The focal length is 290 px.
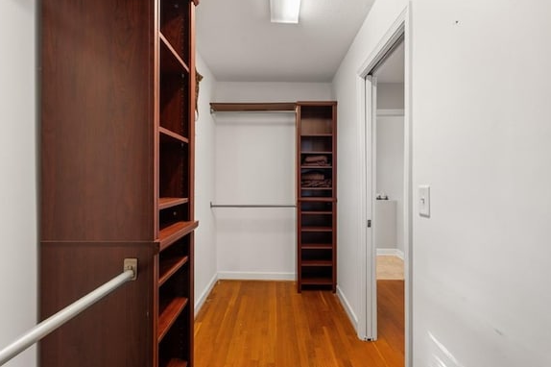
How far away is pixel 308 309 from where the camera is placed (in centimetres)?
296

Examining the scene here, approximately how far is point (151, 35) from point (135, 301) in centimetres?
92

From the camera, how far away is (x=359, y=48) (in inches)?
95.7

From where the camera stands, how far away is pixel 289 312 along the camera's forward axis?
2882 mm

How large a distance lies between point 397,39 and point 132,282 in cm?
186

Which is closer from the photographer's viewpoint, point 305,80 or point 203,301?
point 203,301

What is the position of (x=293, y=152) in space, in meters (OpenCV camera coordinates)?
(0.23, -0.41, 3.83)

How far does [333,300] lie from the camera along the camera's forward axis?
3.23 meters

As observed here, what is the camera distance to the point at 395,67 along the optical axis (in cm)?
359

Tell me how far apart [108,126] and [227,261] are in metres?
3.08

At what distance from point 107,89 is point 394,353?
97.1 inches

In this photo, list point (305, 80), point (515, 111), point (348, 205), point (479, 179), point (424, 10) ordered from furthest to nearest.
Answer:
1. point (305, 80)
2. point (348, 205)
3. point (424, 10)
4. point (479, 179)
5. point (515, 111)

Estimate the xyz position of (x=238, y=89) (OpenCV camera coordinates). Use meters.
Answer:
(-0.48, -1.21, 3.80)

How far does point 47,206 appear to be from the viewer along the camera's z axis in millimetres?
1004

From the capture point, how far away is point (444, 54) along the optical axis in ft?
3.79

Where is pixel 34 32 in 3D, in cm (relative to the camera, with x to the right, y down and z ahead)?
(-79, -50, 97)

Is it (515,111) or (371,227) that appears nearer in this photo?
(515,111)

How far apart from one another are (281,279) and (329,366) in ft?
5.94

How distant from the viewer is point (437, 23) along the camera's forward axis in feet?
3.97

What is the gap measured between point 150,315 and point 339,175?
8.65 ft

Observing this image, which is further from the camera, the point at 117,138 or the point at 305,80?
the point at 305,80

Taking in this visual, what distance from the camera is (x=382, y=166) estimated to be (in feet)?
16.2

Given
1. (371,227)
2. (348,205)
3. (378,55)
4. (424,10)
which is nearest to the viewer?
(424,10)
